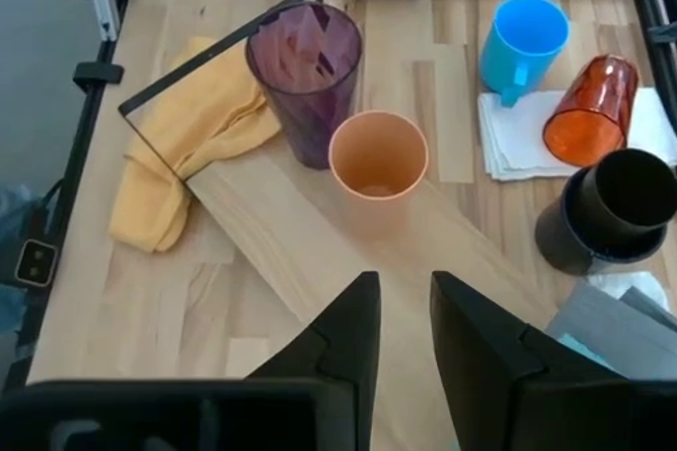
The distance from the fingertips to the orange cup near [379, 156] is 307mm.
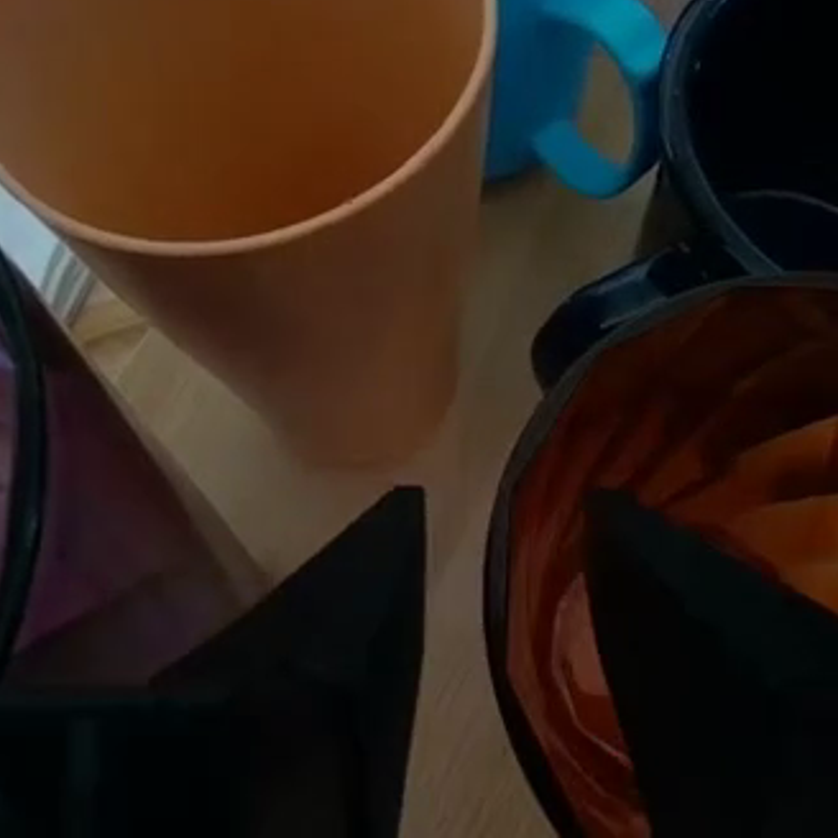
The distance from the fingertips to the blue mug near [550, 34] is 132mm.
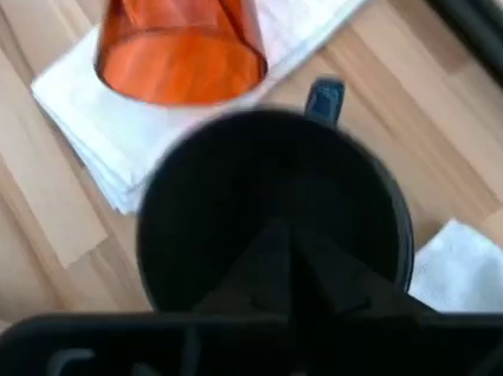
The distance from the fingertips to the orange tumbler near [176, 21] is 112mm.
